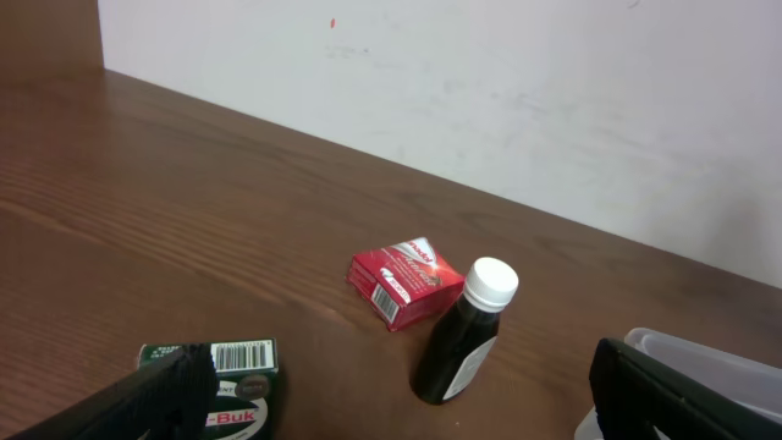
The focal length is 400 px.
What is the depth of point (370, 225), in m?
0.47
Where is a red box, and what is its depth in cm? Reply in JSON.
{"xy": [406, 284], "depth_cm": 33.1}
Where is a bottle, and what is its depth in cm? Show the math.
Pixel: (466, 330)
Opposite edges: (442, 318), (491, 348)
Apparent size = √((491 − 442)² + (348 − 318)²) = 57 px
True size ≈ 3.9 cm
Depth = focal length × true size / apparent size = 400 × 3.9 / 57 = 27.4 cm
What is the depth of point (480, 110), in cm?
57.8
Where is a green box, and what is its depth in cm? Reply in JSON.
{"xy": [232, 374], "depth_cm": 19.9}
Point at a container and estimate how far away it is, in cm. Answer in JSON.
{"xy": [716, 359], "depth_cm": 25.5}
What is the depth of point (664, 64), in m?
0.51
